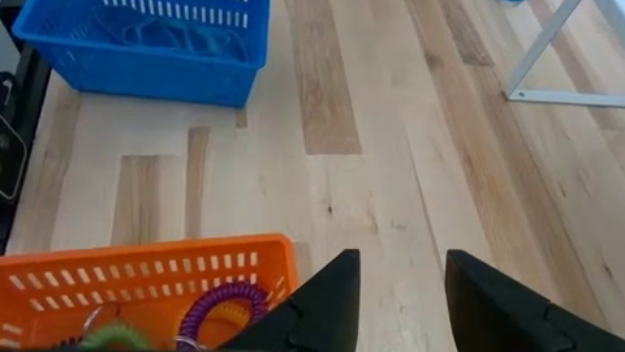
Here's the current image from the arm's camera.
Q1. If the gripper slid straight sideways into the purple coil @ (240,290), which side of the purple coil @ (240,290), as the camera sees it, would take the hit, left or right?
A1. right

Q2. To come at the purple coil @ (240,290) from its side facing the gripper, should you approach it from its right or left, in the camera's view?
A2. right

